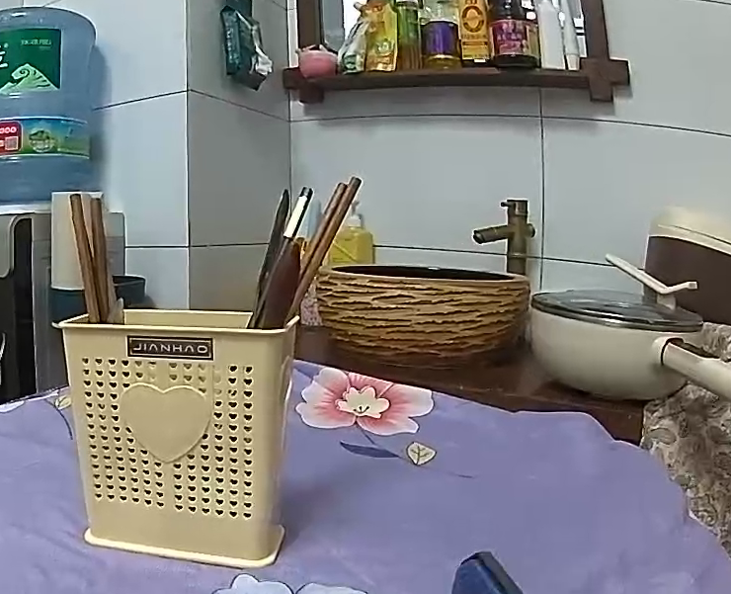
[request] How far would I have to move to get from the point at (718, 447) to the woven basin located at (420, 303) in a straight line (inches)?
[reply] 19.4
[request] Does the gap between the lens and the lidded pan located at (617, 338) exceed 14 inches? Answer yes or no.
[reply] Yes.
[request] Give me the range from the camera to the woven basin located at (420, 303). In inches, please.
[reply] 36.4
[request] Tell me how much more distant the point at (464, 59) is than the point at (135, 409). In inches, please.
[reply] 34.1
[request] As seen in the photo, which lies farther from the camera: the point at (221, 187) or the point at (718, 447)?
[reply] point at (221, 187)
